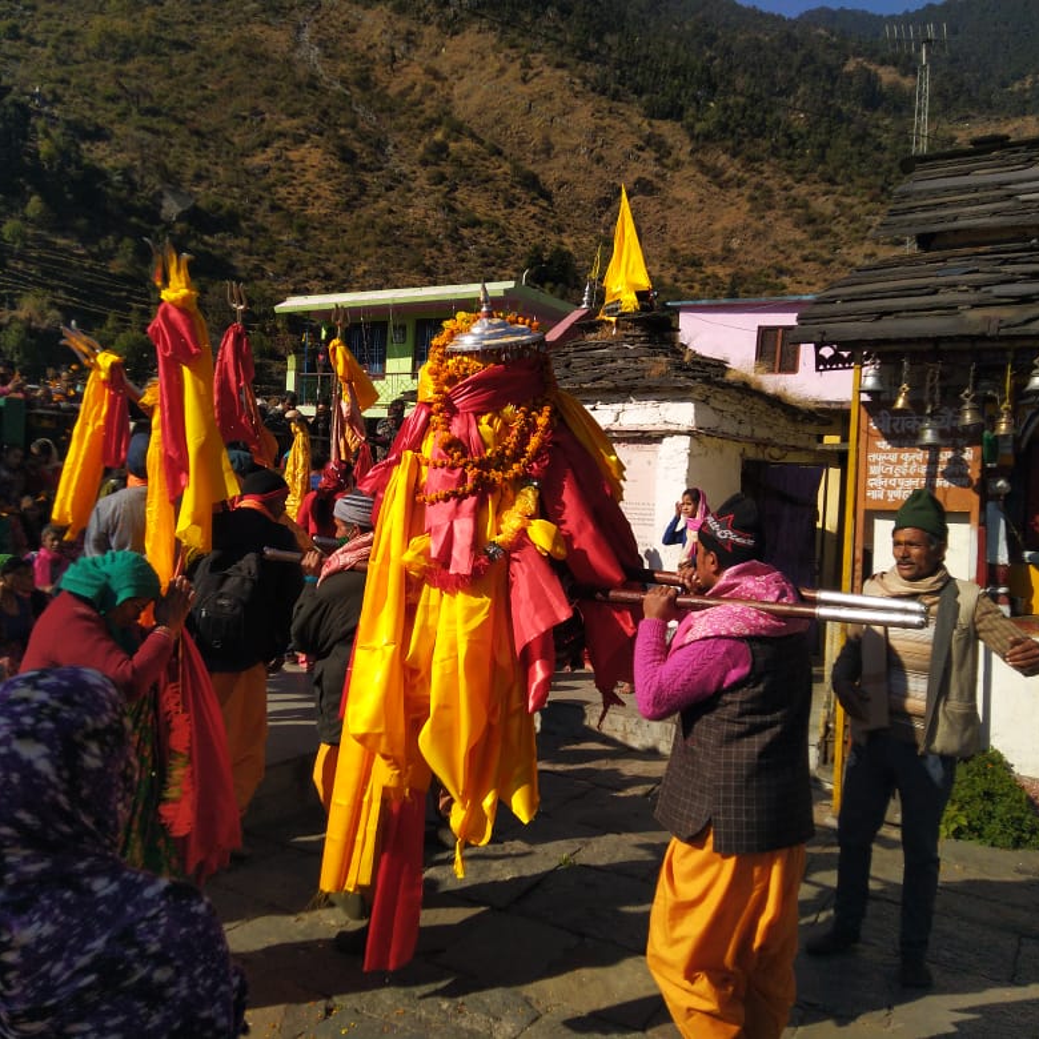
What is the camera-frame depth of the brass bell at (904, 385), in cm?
574.6
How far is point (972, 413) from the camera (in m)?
5.723
